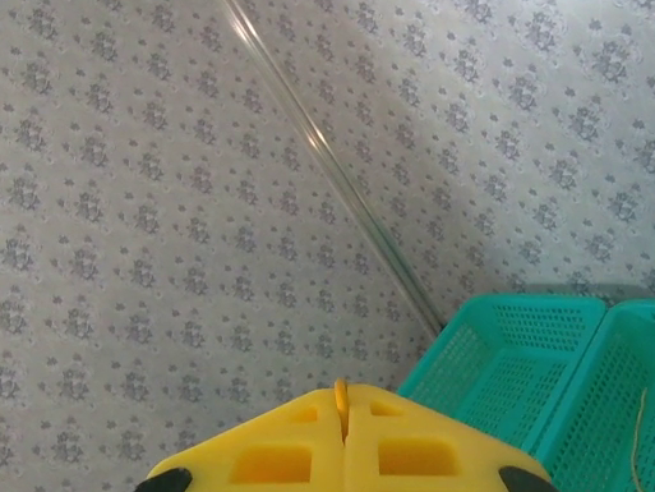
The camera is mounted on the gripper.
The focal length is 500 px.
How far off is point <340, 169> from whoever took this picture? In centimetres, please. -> About 99.7 centimetres.
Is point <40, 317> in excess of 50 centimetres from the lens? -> Yes.
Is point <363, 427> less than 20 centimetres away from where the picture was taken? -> Yes.
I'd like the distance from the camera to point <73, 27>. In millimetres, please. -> About 762 millimetres.
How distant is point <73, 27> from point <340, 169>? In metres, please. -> About 0.516 metres.
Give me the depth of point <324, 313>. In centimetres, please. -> About 97.7 centimetres.
